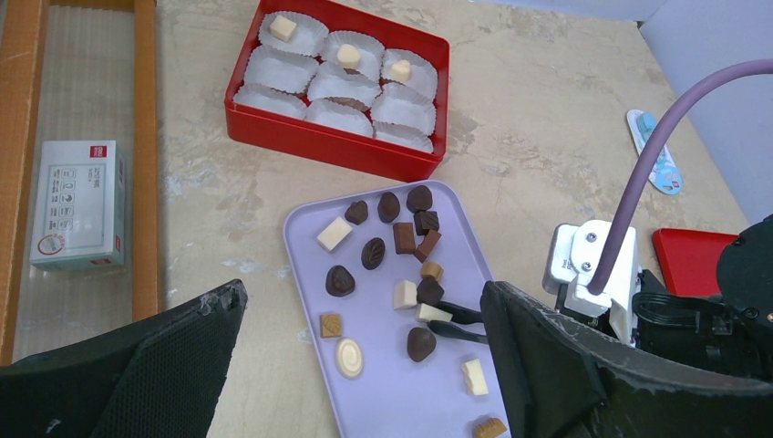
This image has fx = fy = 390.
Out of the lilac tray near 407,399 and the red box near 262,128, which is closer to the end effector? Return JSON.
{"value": "lilac tray"}
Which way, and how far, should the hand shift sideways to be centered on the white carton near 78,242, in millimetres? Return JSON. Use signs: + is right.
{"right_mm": -247}
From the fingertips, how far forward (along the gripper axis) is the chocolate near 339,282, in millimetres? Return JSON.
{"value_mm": 145}
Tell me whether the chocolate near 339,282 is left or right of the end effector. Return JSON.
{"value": "left"}
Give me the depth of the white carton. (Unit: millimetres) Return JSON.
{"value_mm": 314}
